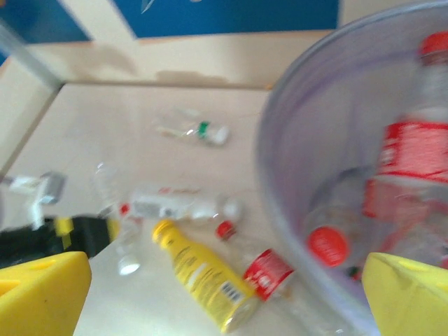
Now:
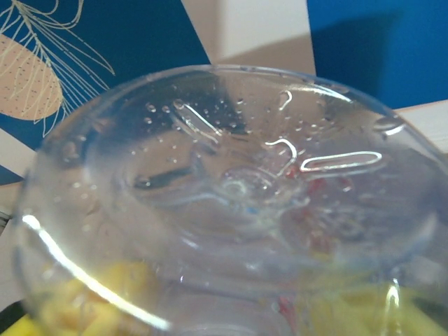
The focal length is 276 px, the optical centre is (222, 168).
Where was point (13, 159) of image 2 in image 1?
[88, 11]
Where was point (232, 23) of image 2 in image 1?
out of view
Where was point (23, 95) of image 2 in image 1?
out of view
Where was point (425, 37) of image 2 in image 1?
out of view
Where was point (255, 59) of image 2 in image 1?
out of view
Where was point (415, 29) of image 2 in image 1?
out of view
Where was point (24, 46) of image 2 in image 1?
out of view
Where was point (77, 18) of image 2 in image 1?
out of view
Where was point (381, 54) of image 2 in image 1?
out of view
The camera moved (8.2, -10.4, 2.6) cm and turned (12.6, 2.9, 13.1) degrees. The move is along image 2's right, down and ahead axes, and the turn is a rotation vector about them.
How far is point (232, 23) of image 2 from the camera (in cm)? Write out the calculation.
In image 1: out of view, so can't triangulate
Depth ≈ 30.7 cm
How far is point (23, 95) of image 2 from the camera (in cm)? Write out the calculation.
In image 1: out of view, so can't triangulate
Depth ≈ 42.0 cm
